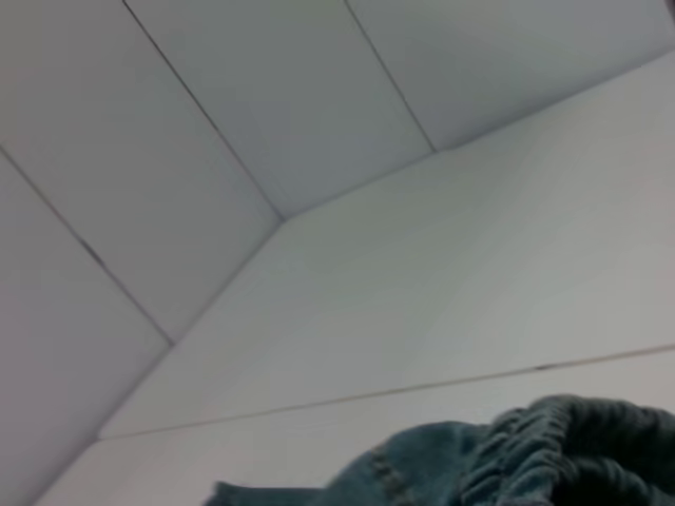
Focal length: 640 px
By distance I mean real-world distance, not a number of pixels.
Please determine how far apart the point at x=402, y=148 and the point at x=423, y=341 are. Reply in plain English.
Close to 546 mm.
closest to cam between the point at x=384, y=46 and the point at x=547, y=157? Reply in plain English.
Closer: the point at x=547, y=157
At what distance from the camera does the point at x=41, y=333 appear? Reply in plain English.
Approximately 924 mm.
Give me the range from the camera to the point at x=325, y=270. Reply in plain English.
It's roughly 928 mm from the lens.
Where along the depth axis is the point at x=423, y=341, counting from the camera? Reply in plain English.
The camera is 598 mm from the point at x=423, y=341.
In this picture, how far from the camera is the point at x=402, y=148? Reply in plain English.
Roughly 1078 mm.
